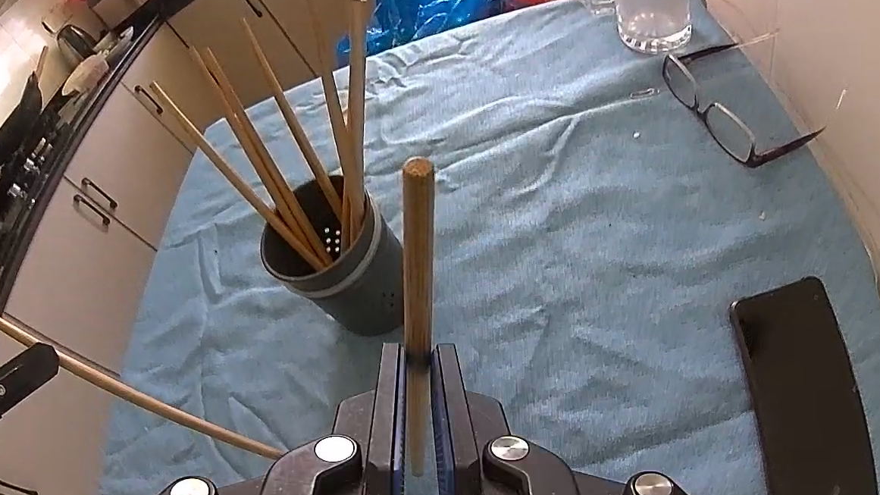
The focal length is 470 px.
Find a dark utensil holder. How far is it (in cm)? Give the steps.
Pixel: (357, 292)
Endpoints: (314, 302), (377, 210)
Span in the image = √((377 − 314)² + (302 − 210)²) = 112 px
Real span ≈ 7.2 cm
Distance from the camera = focal length × real span / span in the image = 470 × 7.2 / 112 = 30.2 cm
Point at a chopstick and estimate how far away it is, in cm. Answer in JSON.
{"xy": [243, 189], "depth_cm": 29.7}
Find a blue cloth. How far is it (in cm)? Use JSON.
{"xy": [601, 236], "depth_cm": 31.5}
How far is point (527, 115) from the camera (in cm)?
40.5
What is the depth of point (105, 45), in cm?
134.1
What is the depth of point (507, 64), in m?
0.462
